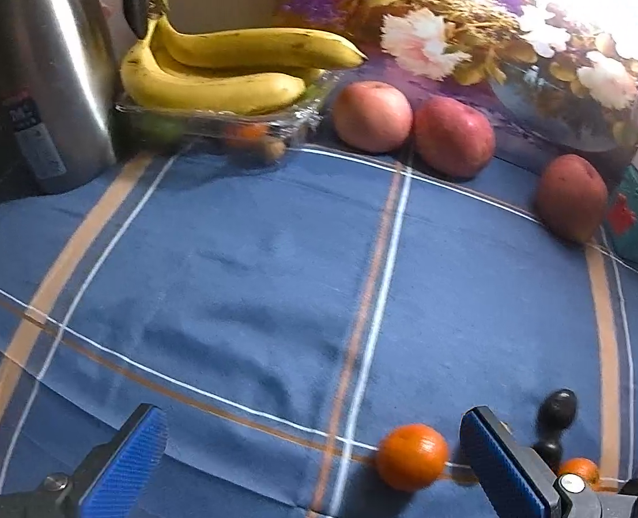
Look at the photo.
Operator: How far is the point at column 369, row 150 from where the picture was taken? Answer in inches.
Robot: 12 in.
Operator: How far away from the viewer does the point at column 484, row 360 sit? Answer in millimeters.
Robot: 207 mm.
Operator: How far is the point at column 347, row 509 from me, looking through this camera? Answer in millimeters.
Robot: 151 mm.
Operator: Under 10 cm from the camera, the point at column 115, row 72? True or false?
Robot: False.
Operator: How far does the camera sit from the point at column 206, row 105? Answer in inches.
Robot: 10 in.
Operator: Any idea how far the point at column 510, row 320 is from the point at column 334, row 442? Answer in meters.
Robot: 0.15 m.
